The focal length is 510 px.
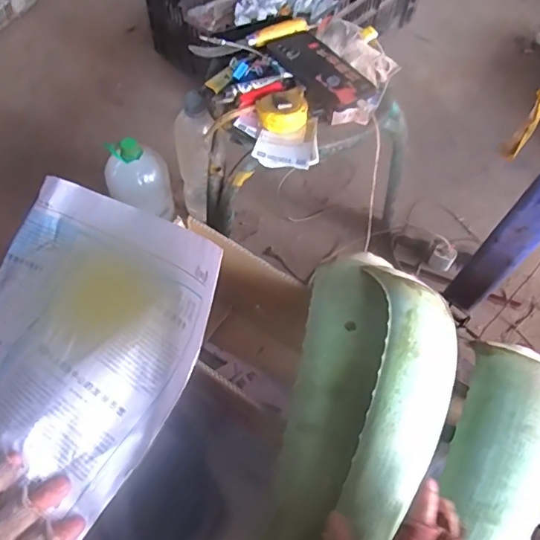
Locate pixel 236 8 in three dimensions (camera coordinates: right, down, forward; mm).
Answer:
(-88, -699, 1360)

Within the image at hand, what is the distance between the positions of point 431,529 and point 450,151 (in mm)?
1000

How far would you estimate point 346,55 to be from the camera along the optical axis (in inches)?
29.71

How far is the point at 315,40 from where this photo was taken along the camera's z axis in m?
0.78

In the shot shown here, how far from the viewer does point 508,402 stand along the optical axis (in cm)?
52.9

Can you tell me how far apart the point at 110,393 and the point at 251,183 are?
747mm

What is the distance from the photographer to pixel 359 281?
23.53 inches

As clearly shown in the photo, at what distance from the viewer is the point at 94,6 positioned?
1378 millimetres

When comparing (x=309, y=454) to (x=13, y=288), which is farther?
(x=13, y=288)

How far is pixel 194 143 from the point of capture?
0.91 metres

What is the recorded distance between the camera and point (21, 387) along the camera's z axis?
0.43 m

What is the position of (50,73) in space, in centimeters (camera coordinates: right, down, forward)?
(-54.1, -48.4, 125.2)

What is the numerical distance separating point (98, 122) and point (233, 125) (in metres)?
0.66

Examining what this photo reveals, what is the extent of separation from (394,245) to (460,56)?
712 millimetres

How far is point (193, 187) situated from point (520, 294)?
66.5 cm

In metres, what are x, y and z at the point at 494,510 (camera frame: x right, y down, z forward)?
(0.211, 0.226, 0.478)

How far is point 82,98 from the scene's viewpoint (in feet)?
4.08

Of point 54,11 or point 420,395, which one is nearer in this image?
point 420,395

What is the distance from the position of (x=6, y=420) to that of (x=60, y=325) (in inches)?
3.51

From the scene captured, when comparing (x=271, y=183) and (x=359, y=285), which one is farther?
(x=271, y=183)

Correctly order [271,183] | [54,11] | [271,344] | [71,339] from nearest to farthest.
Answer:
[71,339] → [271,344] → [271,183] → [54,11]

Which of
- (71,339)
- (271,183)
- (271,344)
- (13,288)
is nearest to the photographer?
(71,339)

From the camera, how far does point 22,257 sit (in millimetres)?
569
